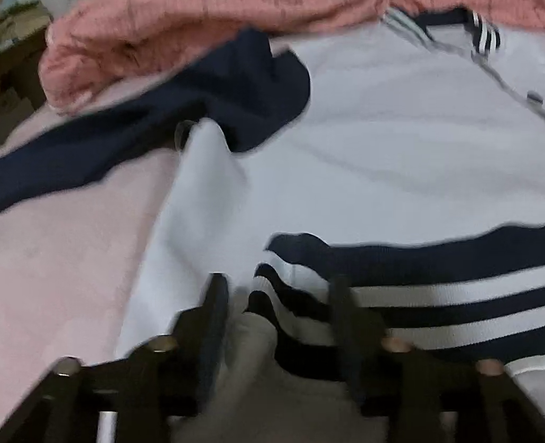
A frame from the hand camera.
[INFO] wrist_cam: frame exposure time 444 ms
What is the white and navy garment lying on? A pink sheet
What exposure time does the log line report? The log line reports an exposure time of 444 ms.
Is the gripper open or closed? It looks open
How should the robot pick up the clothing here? Pinch a raised fold and lift gently
What is the depth value of the pink bed sheet at column 11, row 322? ~156mm
